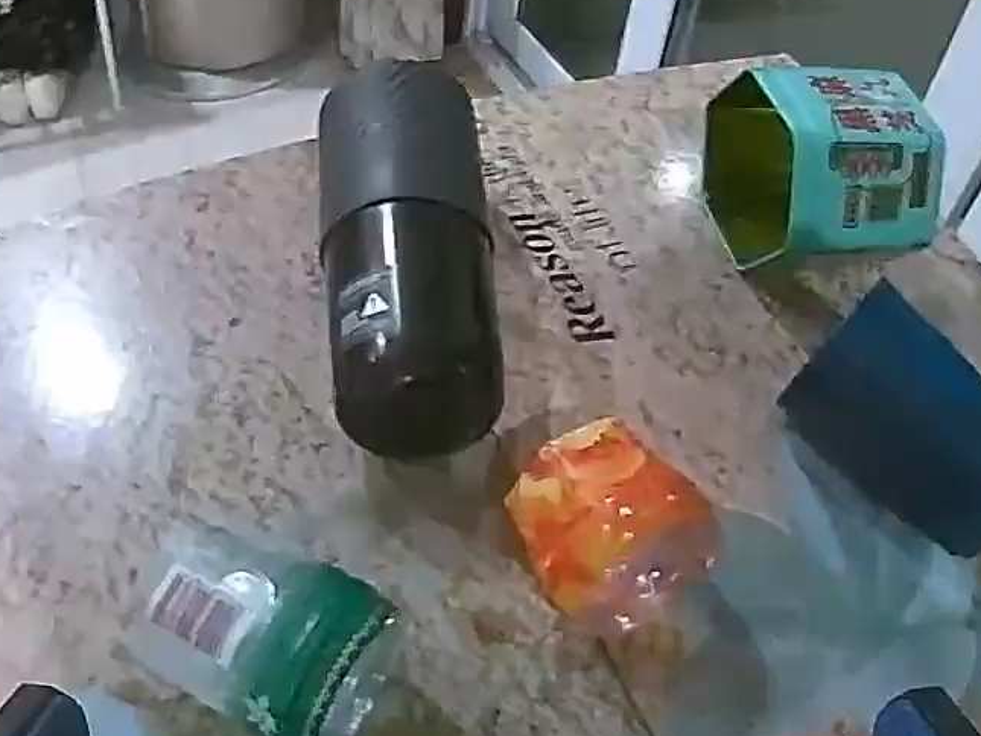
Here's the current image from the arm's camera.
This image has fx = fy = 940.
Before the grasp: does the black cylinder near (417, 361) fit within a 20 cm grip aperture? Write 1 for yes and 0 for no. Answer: 1
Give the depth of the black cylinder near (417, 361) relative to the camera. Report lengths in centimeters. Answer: About 33.4 cm from the camera.
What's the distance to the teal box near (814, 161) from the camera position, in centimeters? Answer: Depth: 38.8 cm.
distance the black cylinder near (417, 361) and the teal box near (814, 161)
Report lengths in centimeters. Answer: They're about 20.2 cm apart.
